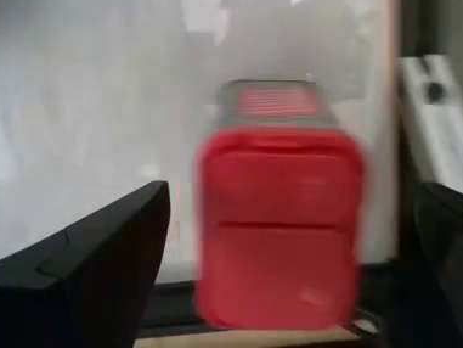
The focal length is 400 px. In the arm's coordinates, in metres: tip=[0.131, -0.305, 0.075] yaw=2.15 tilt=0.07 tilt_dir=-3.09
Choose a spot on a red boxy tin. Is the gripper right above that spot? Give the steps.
Red boxy tin: pixel (280, 220)
Spot straight below the gripper: (295, 195)
Offset right in the picture ≈ -0.004 m
Offset up in the picture ≈ -0.008 m
Picture right, in the arm's axes = (cos(yaw), sin(yaw)) = (cos(2.15), sin(2.15)) = (-0.547, 0.837)
Picture up, in the arm's axes = (-sin(yaw), cos(yaw)) = (-0.837, -0.547)
Move = offset right × picture right + offset up × picture up = -0.004 × (-0.547, 0.837) + (-0.008) × (-0.837, -0.547) = (0.009, 0.001) m
Target = tip + move = (0.131, -0.305) + (0.009, 0.001) = (0.140, -0.304) m
Distance to move = √(0.009² + 0.001²) = 0.009 m
Lined up (within 0.02 m)? 0.009 < 0.02, so yes
